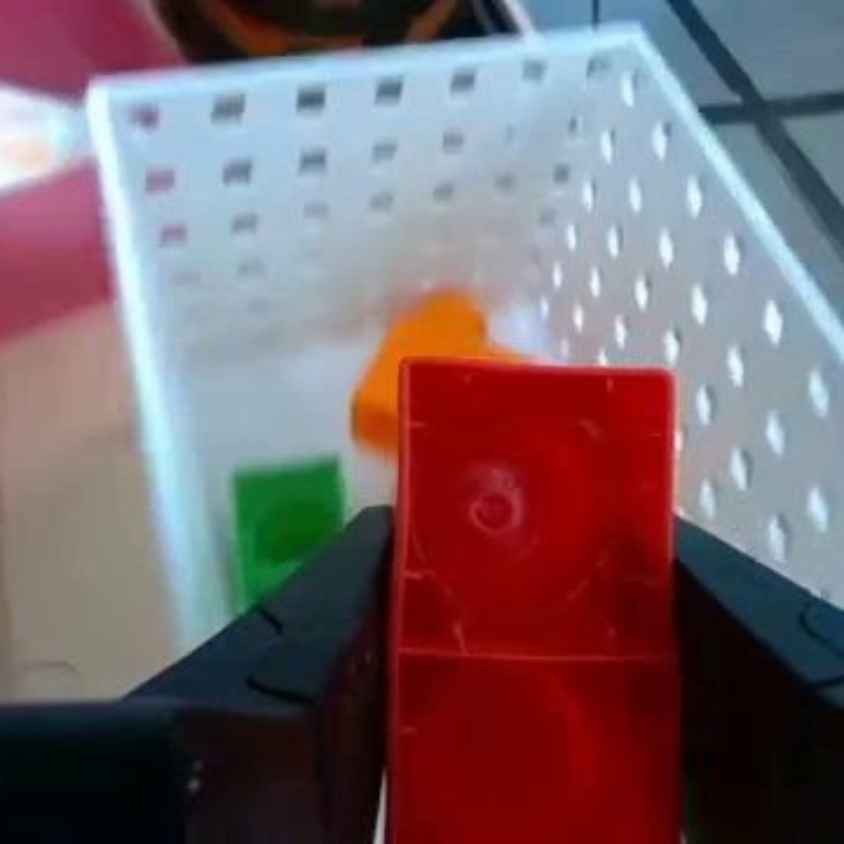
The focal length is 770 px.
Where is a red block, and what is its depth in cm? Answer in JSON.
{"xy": [531, 552], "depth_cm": 8.4}
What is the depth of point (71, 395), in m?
0.266
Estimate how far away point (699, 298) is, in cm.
20.6
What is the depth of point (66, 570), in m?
0.237
